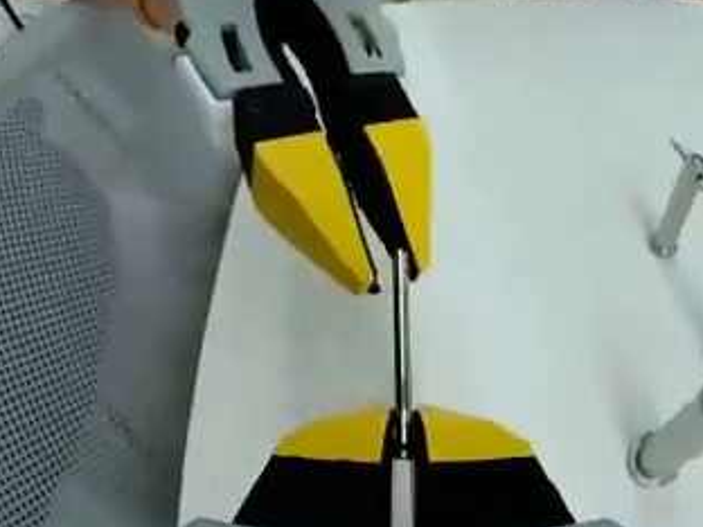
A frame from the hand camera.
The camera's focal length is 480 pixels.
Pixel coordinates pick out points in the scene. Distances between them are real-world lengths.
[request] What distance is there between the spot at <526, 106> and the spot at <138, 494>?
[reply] 14.8 in.
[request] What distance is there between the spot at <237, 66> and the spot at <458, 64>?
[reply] 11.7 in.
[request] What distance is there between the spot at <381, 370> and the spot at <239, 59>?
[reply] 5.6 in.
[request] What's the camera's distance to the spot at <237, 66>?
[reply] 5.5 in.
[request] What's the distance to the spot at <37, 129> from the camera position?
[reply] 8.8 in.
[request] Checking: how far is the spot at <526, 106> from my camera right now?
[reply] 12.8 in.
